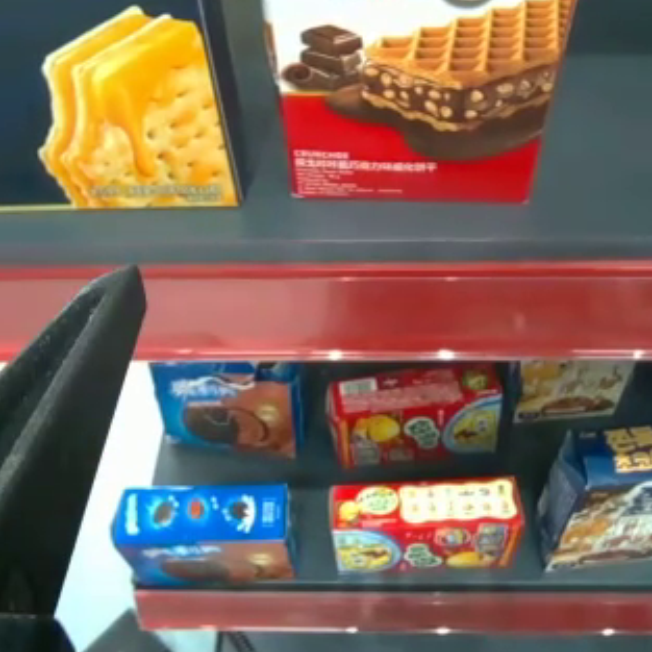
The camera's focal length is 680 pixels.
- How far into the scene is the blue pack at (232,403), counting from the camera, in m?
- approximately 0.563 metres
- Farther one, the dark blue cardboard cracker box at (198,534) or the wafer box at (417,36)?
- the dark blue cardboard cracker box
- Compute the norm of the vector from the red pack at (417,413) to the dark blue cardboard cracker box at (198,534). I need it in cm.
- approximately 18.8 centimetres
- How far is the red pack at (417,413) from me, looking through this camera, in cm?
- approximately 53.9 centimetres
